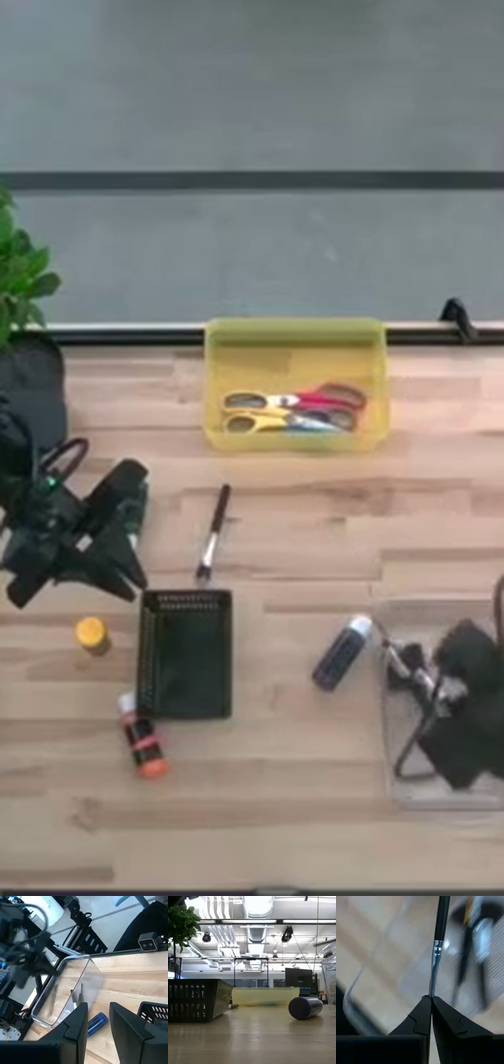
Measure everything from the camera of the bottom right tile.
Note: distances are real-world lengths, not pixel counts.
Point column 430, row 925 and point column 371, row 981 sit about 140 millimetres from each other.
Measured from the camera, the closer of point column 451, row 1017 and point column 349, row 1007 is point column 451, row 1017.
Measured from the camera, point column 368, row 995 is 279 millimetres away.
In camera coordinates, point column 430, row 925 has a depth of 219 millimetres.
